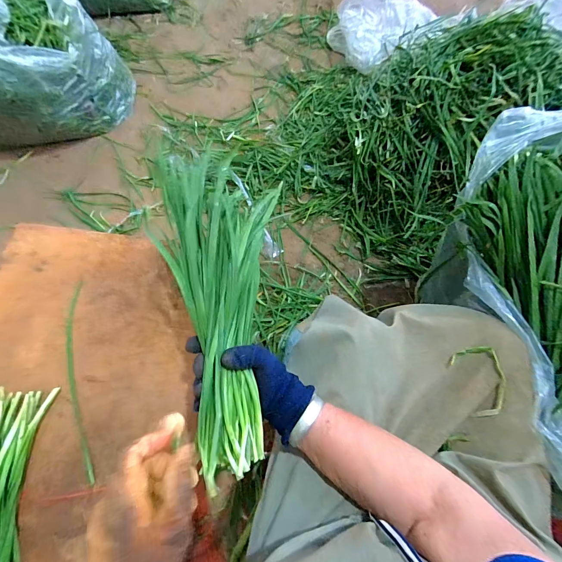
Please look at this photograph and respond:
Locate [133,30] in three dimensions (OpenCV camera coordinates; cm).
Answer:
(-61.3, -104.0, 124.9)

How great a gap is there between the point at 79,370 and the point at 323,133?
957 mm

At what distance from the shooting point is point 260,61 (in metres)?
1.187

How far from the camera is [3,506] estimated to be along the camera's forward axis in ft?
1.220

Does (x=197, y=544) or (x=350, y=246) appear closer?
(x=197, y=544)

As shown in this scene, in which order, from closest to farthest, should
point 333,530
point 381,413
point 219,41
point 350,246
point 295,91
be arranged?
point 333,530 → point 381,413 → point 350,246 → point 295,91 → point 219,41

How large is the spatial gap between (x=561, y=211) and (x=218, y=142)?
0.951 m

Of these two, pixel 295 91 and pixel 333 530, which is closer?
pixel 333 530

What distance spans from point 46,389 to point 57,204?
722 millimetres

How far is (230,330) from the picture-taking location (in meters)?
0.348

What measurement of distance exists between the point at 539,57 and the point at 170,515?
1118 mm

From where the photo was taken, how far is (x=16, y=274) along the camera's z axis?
1.641 feet

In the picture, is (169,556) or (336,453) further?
(336,453)

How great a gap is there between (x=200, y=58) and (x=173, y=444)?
4.666 ft

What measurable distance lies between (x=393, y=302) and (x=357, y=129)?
51.4cm

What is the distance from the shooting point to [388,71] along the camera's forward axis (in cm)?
92.3

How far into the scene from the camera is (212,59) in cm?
121.2

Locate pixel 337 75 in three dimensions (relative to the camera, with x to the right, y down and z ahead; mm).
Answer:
(212, -775, 1133)

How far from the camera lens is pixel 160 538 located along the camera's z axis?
21.4 centimetres

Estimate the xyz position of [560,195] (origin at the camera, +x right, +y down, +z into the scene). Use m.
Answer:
(0.391, -0.119, 0.420)

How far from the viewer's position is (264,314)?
829 mm

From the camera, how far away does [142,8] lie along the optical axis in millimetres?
1259

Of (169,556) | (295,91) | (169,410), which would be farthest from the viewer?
(295,91)
